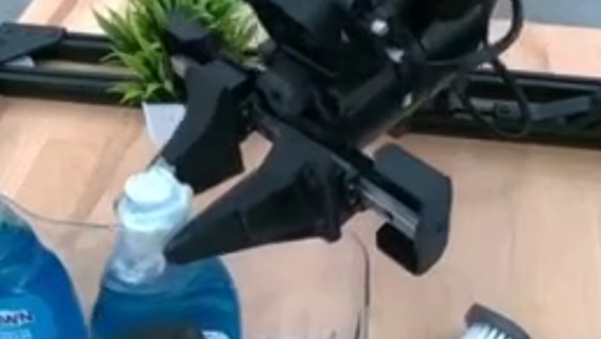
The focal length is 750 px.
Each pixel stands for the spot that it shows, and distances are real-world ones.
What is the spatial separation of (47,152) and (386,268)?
288 millimetres

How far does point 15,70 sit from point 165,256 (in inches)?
16.01

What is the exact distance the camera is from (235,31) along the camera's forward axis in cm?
53.9

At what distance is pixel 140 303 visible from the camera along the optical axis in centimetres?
34.6

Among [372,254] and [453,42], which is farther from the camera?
[372,254]

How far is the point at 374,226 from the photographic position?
1.810 ft

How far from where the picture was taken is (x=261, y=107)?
362mm

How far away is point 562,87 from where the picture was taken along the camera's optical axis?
0.633 m

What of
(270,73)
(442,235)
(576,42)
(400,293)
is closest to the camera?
(442,235)

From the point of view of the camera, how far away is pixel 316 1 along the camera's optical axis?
31.5cm

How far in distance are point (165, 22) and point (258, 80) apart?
2.72 inches

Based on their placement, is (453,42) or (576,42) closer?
(453,42)

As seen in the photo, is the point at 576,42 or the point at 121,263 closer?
the point at 121,263

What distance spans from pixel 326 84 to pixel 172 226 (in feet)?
0.304

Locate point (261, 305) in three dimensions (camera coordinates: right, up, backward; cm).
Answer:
(-2.6, -9.2, -50.7)

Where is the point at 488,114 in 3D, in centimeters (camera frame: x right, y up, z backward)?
(15.7, 4.5, -61.9)

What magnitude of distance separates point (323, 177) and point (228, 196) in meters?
0.042

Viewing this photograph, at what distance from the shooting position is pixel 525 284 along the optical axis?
1.690ft

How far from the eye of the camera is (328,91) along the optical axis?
13.41 inches

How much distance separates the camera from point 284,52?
1.138 feet

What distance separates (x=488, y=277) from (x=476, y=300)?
0.076 feet

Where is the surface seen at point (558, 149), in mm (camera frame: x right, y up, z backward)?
(214, 16, -613)

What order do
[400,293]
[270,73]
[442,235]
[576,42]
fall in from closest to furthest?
1. [442,235]
2. [270,73]
3. [400,293]
4. [576,42]
